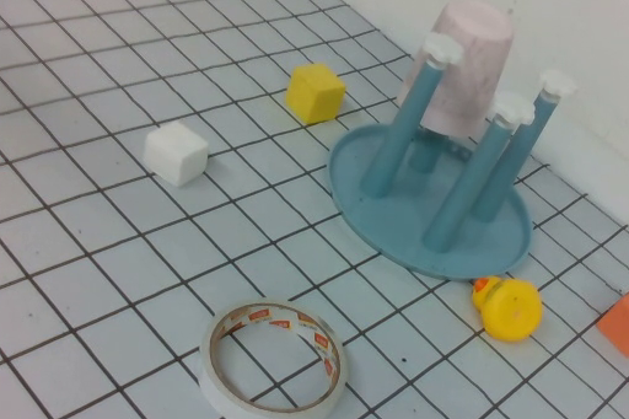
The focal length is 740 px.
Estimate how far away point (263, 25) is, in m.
0.751
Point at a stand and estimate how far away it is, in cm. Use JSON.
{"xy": [435, 218], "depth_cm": 58.6}
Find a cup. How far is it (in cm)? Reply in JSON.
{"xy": [468, 68], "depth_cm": 55.3}
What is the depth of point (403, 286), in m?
0.558
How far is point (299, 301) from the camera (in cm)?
52.0
